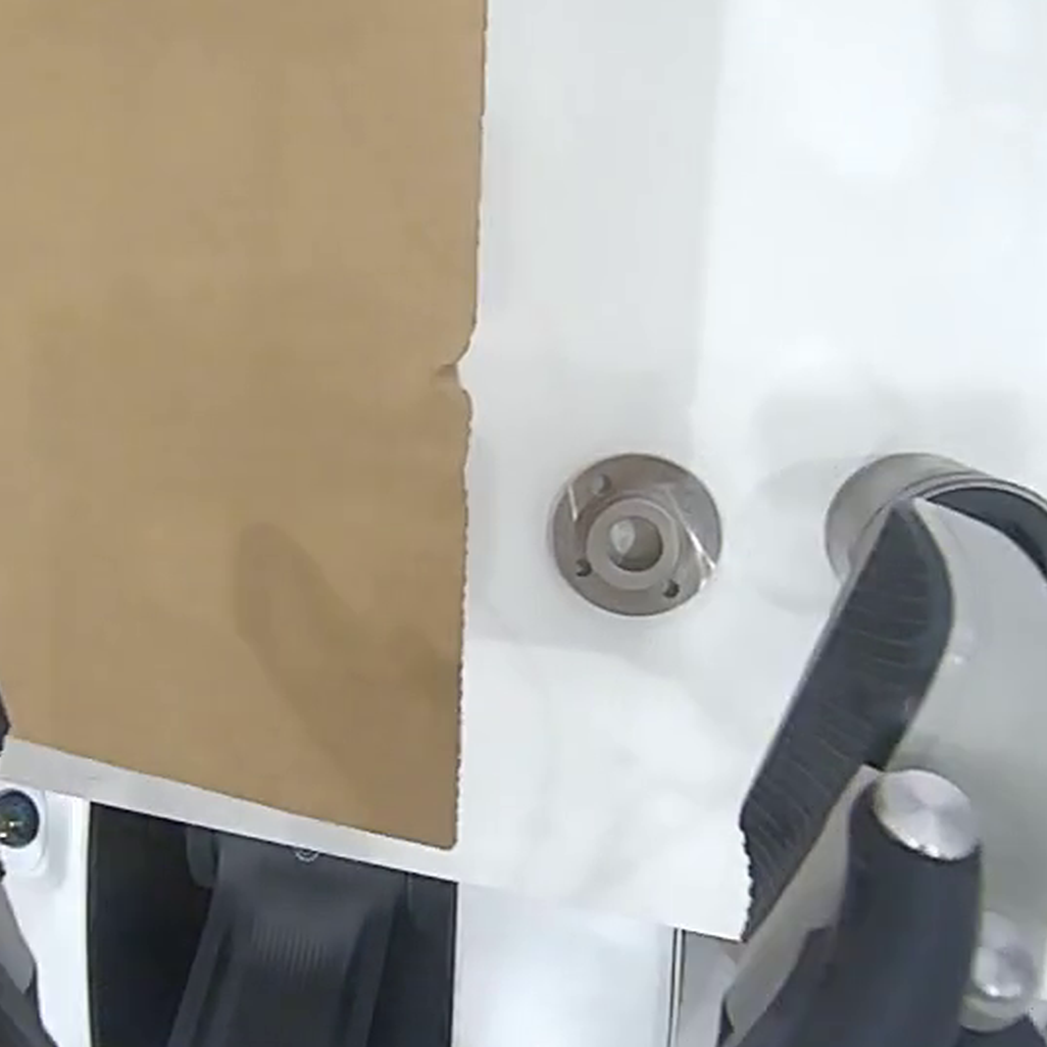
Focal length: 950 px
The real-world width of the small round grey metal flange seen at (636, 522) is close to 2.2 inches.
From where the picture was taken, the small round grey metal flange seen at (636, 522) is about 12.5 inches away.
